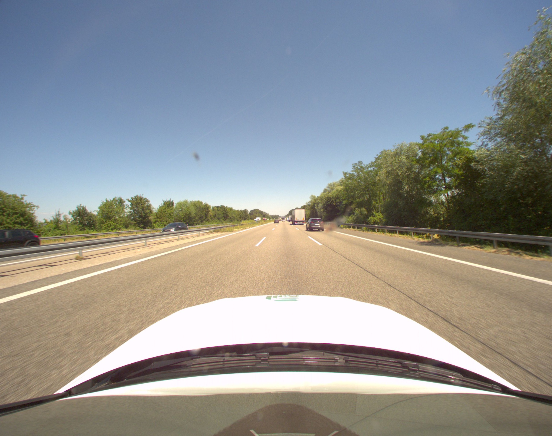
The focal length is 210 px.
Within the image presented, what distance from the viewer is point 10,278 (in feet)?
19.1

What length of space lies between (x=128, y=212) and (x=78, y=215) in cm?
1036

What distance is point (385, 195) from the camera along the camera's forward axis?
82.9 feet

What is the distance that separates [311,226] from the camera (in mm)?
24030

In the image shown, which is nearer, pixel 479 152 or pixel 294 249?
pixel 294 249

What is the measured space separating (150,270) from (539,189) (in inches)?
726

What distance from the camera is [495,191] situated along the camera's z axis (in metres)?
12.2

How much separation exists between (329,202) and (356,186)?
63.9 ft

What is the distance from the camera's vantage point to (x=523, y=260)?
6951mm

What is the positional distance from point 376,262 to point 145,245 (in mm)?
12757

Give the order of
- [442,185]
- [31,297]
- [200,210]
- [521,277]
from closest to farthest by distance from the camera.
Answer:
[31,297]
[521,277]
[442,185]
[200,210]

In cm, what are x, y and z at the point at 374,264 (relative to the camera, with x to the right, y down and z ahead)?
(303, 151, 664)

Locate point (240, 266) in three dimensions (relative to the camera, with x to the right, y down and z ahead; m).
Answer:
(-1.26, 1.57, 6.60)

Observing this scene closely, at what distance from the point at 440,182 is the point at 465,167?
6.42 meters

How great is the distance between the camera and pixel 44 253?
6.93m

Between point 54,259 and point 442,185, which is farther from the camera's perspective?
point 442,185

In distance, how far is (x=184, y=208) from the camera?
6120 centimetres

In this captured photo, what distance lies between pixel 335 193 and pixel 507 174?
38548 mm

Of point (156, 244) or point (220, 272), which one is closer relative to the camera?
point (220, 272)

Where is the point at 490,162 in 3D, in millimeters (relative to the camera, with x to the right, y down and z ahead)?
(12443, -3159, 12225)

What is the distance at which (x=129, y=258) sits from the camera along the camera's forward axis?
8.52m

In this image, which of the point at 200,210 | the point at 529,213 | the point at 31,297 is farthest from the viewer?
the point at 200,210

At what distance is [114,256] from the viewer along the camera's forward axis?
9118mm
